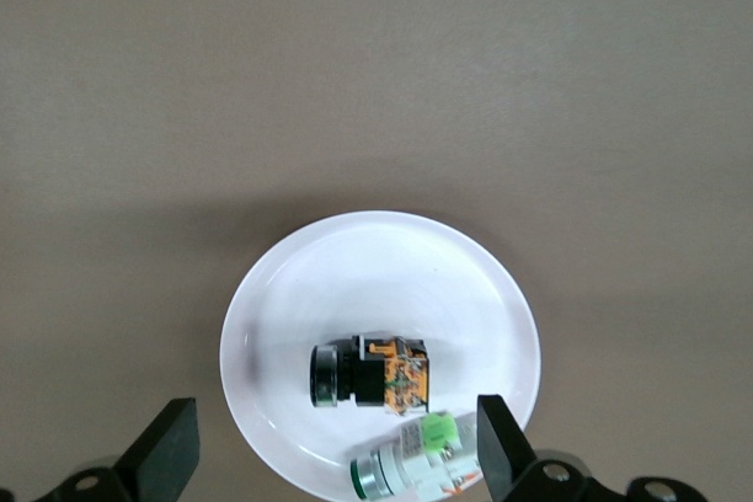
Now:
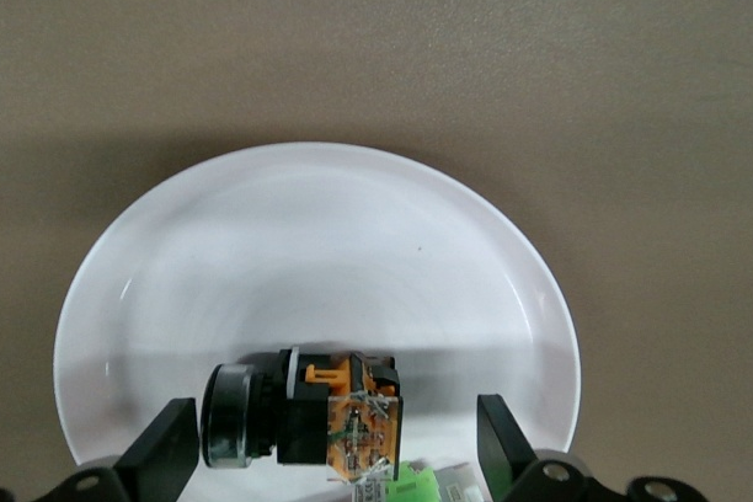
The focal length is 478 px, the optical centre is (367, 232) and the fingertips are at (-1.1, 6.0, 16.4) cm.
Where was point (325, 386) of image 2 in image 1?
[382, 354]
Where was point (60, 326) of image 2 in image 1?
[224, 326]
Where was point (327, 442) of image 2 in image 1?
[384, 387]
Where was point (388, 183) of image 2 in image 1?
[415, 232]
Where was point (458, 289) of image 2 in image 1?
[460, 294]
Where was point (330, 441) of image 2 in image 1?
[386, 386]
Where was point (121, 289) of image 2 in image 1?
[256, 301]
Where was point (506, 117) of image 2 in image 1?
[482, 188]
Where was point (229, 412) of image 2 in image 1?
[326, 372]
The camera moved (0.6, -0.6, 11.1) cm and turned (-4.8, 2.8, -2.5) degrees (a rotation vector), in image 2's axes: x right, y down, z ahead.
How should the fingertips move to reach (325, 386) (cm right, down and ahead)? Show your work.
Match in image 1: (382, 354)
Lens distortion: small
Without the rotation = (382, 354) rotated by (4.8, -2.8, 2.5) degrees = (354, 312)
Parallax in y = 312 - 386 = -74 px
Pixels from centre = 312 - 232 = 80 px
Depth = (focal length * move down - pixels from centre * move ahead) / parallax = (478 * (-0.6) - 80 * 11.1) / (-74) = (-286.8 - 888) / (-74) = -1174.8 / (-74) = 15.9 cm
Right of the camera = (x - centre x) * depth / focal length = (325 - 367) * 15.9 / 478 = -1.4 cm
Down from the camera = (y - centre y) * depth / focal length = (386 - 232) * 15.9 / 478 = 5.1 cm
Offset = (right, down, depth) - fingertips = (-1.4, 5.1, 15.9) - (-1.1, 6.0, 16.4) = (-0.3, -0.9, -0.5) cm
Would the fingertips close on that exact spot? yes
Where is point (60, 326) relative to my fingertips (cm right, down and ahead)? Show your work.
Match in image 1: (224, 326)
Lens distortion: small
Without the rotation = (224, 326) rotated by (4.8, -2.8, 2.5) degrees = (197, 279)
Parallax in x = 197 - 60 = 137 px
Pixels from centre = 197 - 367 = -170 px
Depth = (focal length * move right - pixels from centre * move ahead) / parallax = (478 * 0.6 - (-170) * 11.1) / 137 = (286.8 - (-1887)) / 137 = 2173.8 / 137 = 15.9 cm
Right of the camera = (x - centre x) * depth / focal length = (60 - 367) * 15.9 / 478 = -10.2 cm
Down from the camera = (y - centre y) * depth / focal length = (326 - 232) * 15.9 / 478 = 3.1 cm
Offset = (right, down, depth) - fingertips = (-10.2, 3.1, 15.9) - (-1.1, 6.0, 16.4) = (-9.1, -2.9, -0.5) cm
Would the fingertips close on that exact spot? no
